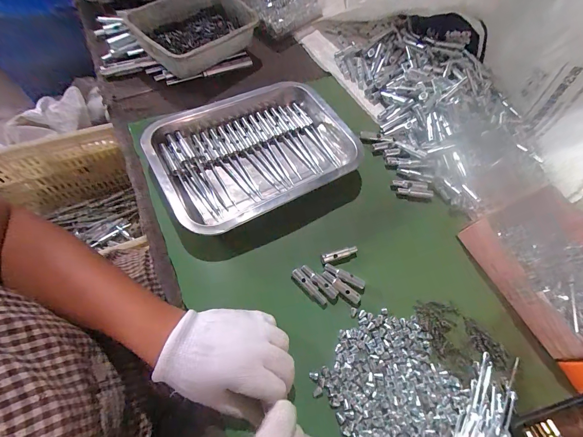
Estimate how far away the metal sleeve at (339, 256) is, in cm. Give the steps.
Endpoints: (321, 261), (357, 251)
Real size ≈ 4.6 cm
Size in pixels = √((357 − 321)² + (261 − 251)²) = 37 px
Focal length ≈ 300 px
Distance = focal length × real size ÷ size in pixels = 300 × 4.6 ÷ 37 = 37.3 cm
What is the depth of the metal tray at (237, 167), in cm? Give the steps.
Endpoints: (163, 194), (336, 112)
Real size ≈ 25.8 cm
Size in pixels = √((336 − 163)² + (194 − 112)²) = 191 px
Distance = focal length × real size ÷ size in pixels = 300 × 25.8 ÷ 191 = 40.5 cm
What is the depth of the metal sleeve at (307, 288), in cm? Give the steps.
Endpoints: (292, 270), (326, 306)
Real size ≈ 5.7 cm
Size in pixels = √((326 − 292)² + (306 − 270)²) = 50 px
Distance = focal length × real size ÷ size in pixels = 300 × 5.7 ÷ 50 = 34.2 cm
